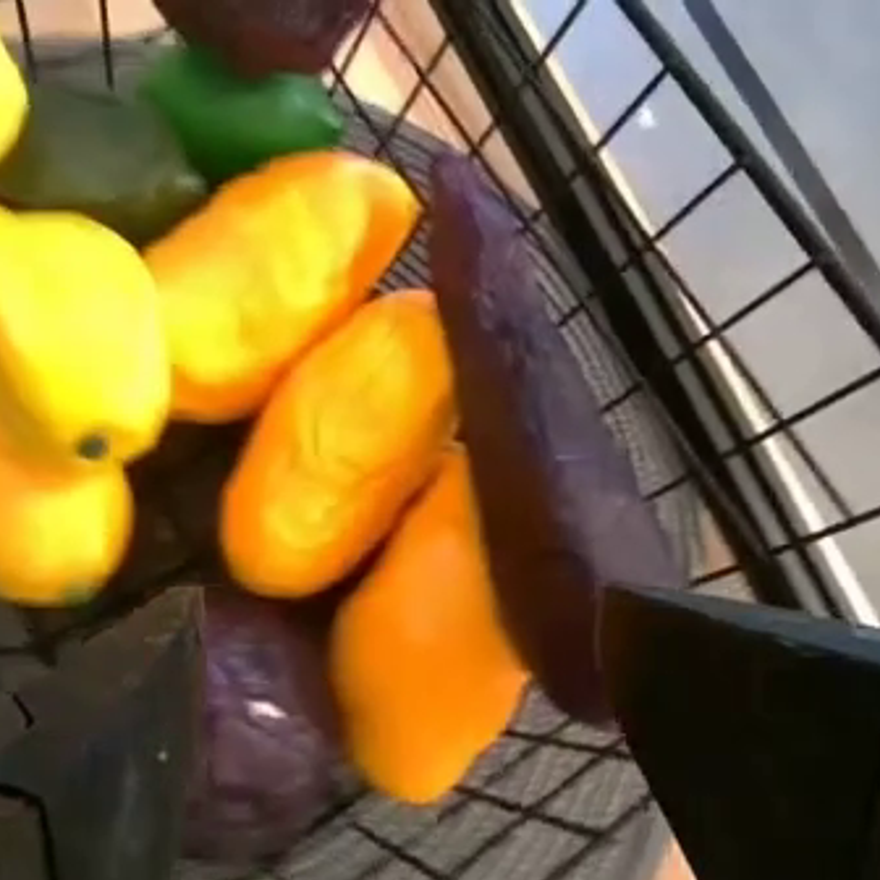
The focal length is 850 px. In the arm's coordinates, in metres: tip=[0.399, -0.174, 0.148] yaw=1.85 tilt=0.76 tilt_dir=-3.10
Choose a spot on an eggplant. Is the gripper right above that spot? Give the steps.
Eggplant: pixel (268, 732)
Going straight down, the gripper lands at: (281, 703)
Error right in the picture ~ -0.003 m
Error up in the picture ~ -0.006 m
Picture right, in the arm's axes = (cos(yaw), sin(yaw)) = (cos(1.85), sin(1.85)) = (-0.276, 0.961)
Picture up, in the arm's axes = (-sin(yaw), cos(yaw)) = (-0.961, -0.276)
Move = error right * picture right + error up * picture up = -0.003 * (-0.276, 0.961) + (-0.006) * (-0.961, -0.276) = (0.007, -0.001) m
Target = tip + move = (0.399, -0.174) + (0.007, -0.001) = (0.406, -0.175) m
Distance to move = sqrt(0.007**2 + (-0.001)**2) = 0.007 m
Lined up (within 0.02 m)? 0.007 < 0.02, so yes
